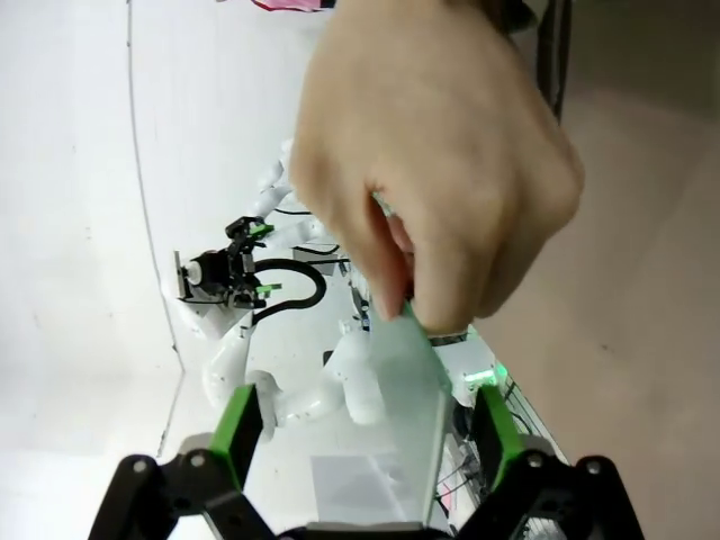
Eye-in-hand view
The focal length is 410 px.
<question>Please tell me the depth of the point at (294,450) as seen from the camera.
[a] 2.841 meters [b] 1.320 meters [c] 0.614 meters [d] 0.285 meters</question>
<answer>[a] 2.841 meters</answer>
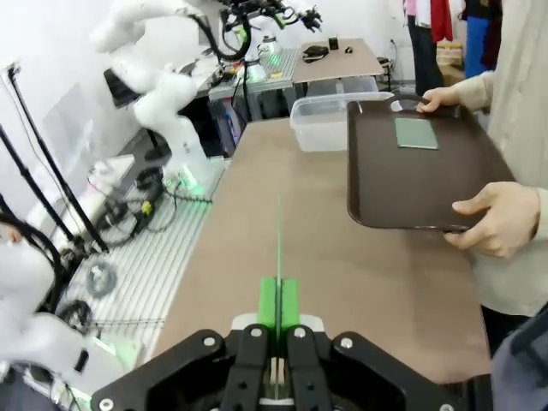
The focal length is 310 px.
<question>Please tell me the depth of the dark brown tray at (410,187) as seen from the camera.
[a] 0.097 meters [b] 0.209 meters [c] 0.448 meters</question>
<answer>[c] 0.448 meters</answer>
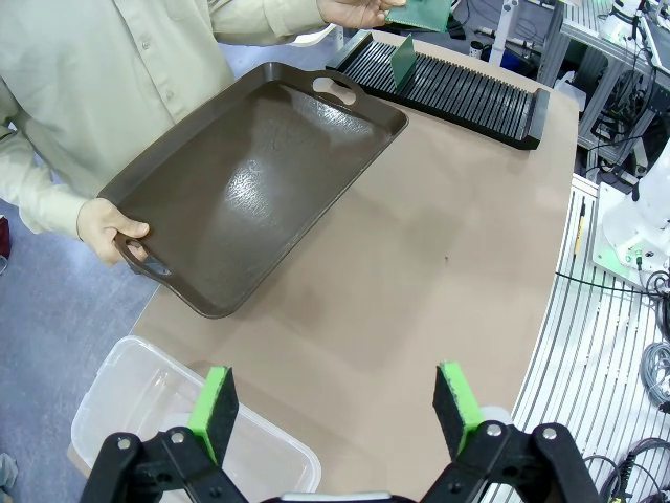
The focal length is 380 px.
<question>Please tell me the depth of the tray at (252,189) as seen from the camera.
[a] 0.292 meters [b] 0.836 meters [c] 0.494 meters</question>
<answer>[c] 0.494 meters</answer>
